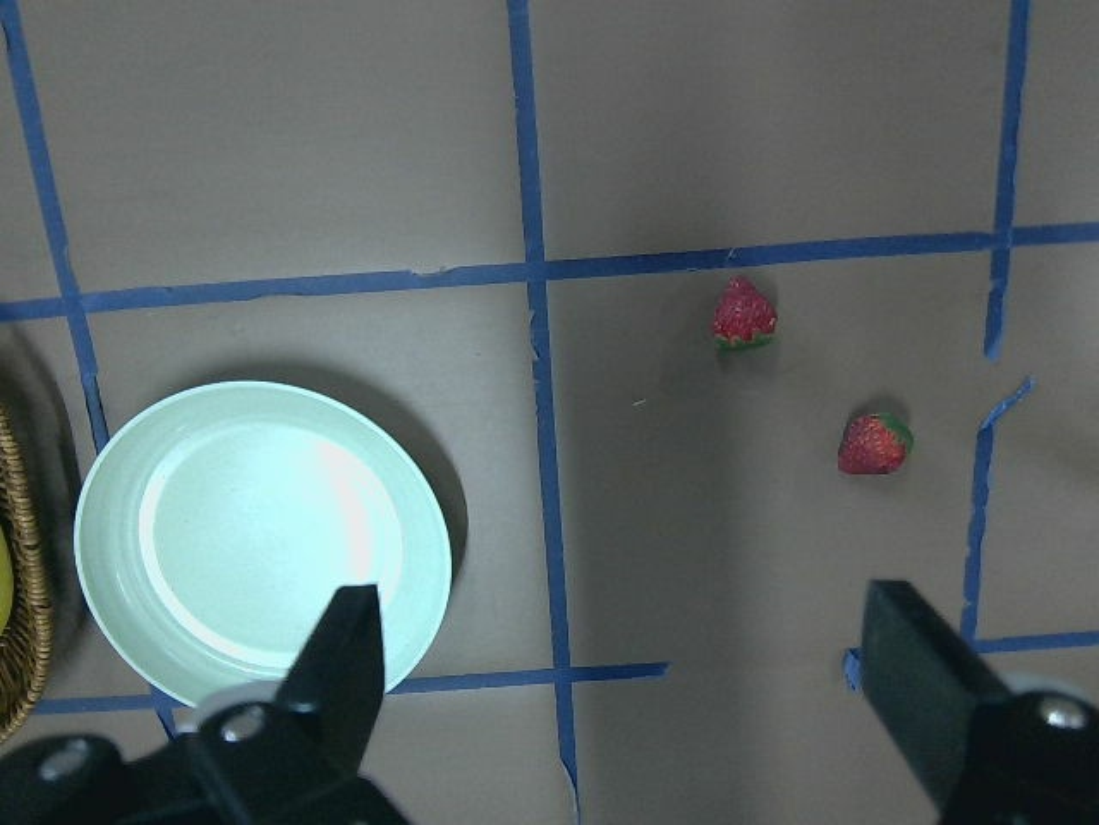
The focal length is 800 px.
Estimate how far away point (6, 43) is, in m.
0.375
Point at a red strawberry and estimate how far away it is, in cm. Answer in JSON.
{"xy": [876, 446], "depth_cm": 40.6}
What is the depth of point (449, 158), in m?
0.392
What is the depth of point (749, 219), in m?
0.402
